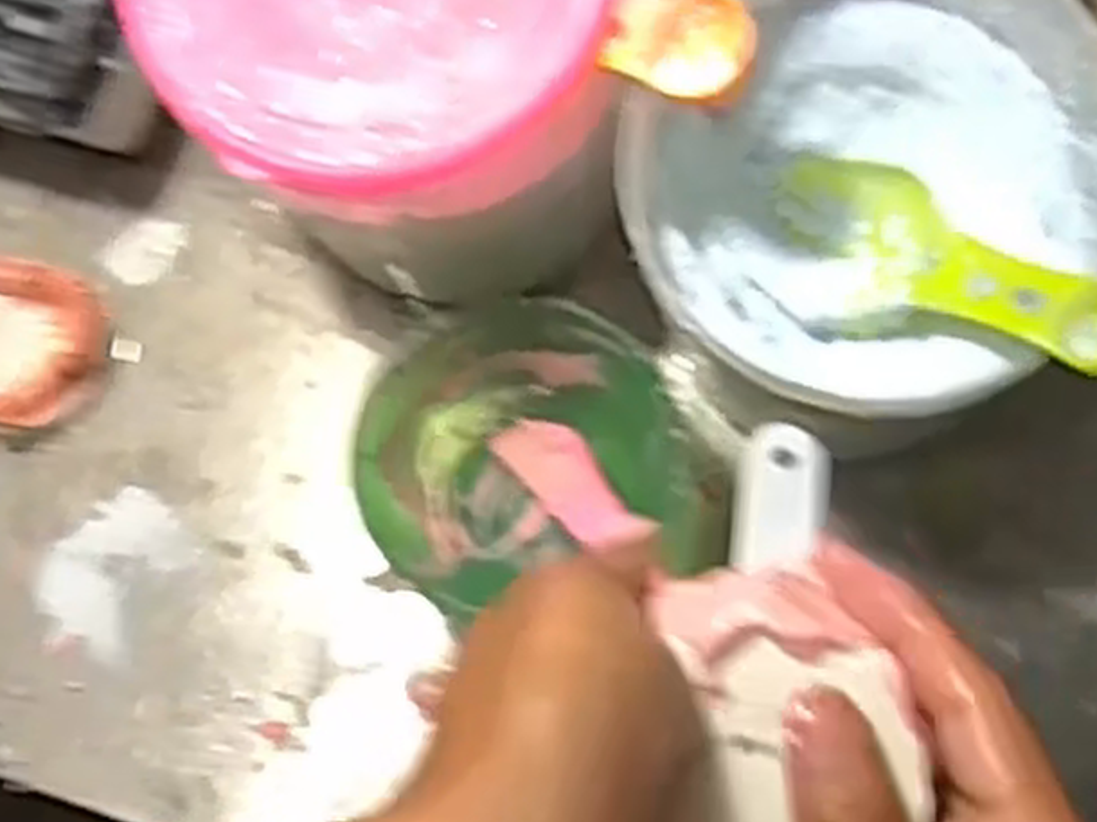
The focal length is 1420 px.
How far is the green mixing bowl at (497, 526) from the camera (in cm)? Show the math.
Endpoints: (351, 466), (726, 466)
Actual size ≈ 14.5 cm
Size in the image = 726 - 351 = 375 px
Depth = focal length * actual size / size in the image = 1420 * 14.5 / 375 = 54.9 cm
